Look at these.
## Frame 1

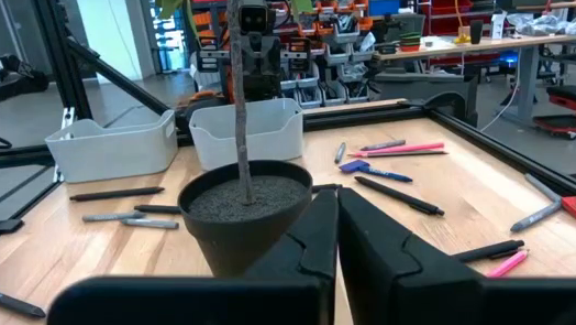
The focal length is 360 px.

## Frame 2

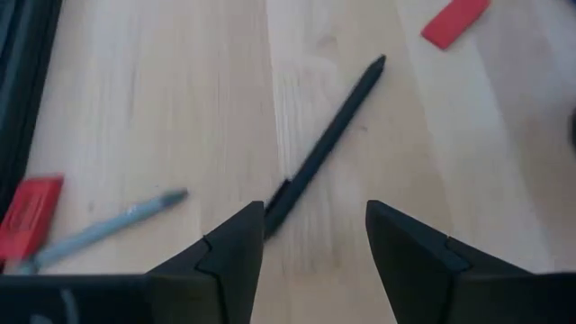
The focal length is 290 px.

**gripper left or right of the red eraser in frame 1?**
left

